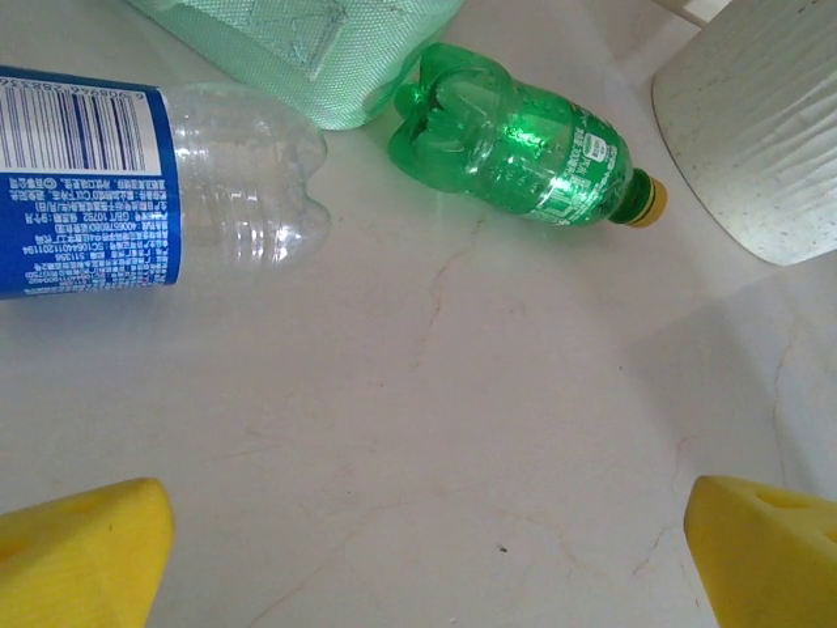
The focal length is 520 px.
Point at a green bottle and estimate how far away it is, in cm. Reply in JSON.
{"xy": [523, 138], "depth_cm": 22.4}
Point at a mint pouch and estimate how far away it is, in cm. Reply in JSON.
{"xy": [302, 54], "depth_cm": 19.8}
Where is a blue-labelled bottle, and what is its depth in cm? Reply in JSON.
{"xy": [132, 183], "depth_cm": 12.1}
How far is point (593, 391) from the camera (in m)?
0.261
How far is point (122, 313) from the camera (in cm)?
16.1
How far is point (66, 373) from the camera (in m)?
0.147
